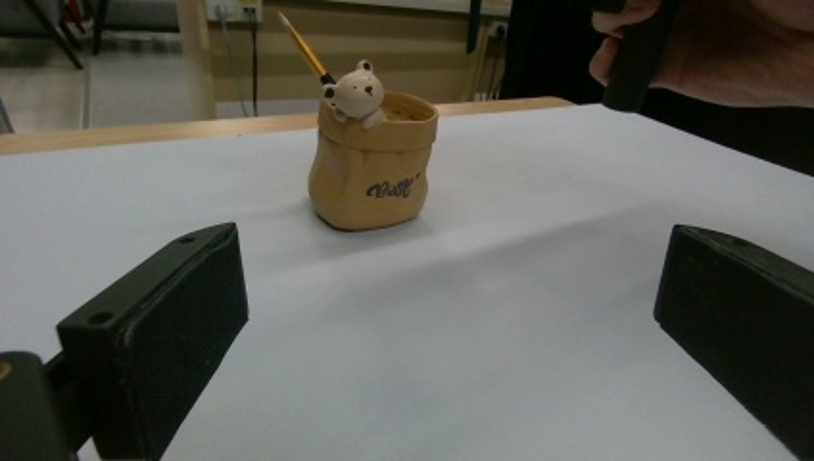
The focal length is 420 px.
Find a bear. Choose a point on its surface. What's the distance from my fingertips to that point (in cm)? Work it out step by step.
Where the fingertips would meet: at (444, 238), depth ≈ 11.2 cm
Bear: at (354, 95), depth ≈ 22.8 cm
Forward = object depth - fingertip depth = 22.8 - 11.2 = 11.6 cm
Right of the fingertips ≈ -3.9 cm
Down from the fingertips ≈ -7.6 cm
Total distance = √(forward² + right² + down²) = √(11.6² + (-3.9)² + (-7.6)²) = 14.4 cm
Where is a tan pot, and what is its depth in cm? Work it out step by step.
Position in the image: (369, 168)
Edges: (317, 153), (425, 169)
Size in pixels = √((425 - 317)² + (169 - 153)²) = 109 px
Physical size ≈ 7.1 cm
Depth = focal length × physical size / size in pixels = 420 × 7.1 / 109 = 27.4 cm
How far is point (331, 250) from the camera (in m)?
0.263
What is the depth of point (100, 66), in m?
2.748
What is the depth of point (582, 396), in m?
0.194
